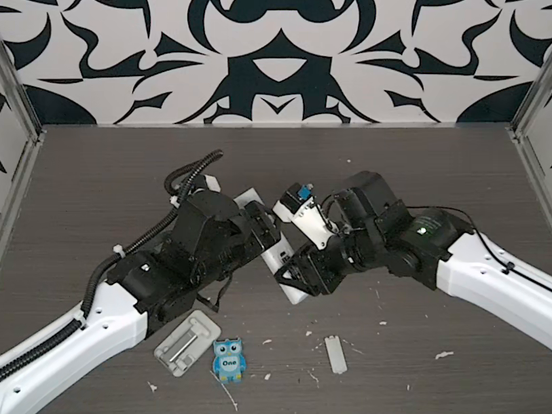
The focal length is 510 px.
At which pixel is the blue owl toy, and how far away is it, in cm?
(229, 362), 85.7 cm
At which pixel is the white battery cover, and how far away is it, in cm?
(187, 343), 87.7 cm
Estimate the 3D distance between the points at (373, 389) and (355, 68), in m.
0.67
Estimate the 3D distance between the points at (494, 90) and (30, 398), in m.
1.13
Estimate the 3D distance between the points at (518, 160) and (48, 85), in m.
1.10
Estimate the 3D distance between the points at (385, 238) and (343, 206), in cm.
6.4
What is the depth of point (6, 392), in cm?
43.3
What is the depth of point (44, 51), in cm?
111.2
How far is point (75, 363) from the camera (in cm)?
48.6
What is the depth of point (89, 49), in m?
1.11
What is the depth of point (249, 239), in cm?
68.5
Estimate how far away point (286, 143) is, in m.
1.24
